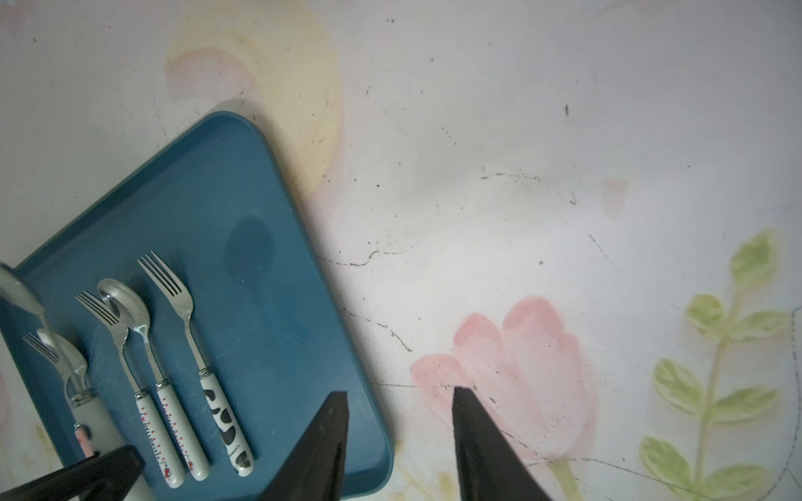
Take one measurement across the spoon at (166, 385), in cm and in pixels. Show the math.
Physical span ≈ 17.3 cm
Opposite edges: (111, 278), (209, 468)
Span in pixels = √((209 − 111)² + (468 − 278)²) = 214 px
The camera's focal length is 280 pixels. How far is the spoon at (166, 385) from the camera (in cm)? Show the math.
Depth = focal length × physical span / span in pixels = 280 × 17.3 / 214 = 22.6 cm
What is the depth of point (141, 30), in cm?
21.1
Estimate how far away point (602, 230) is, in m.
0.15
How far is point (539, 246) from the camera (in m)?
0.16
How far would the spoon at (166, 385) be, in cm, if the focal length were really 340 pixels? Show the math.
Depth = focal length × physical span / span in pixels = 340 × 17.3 / 214 = 27.5 cm
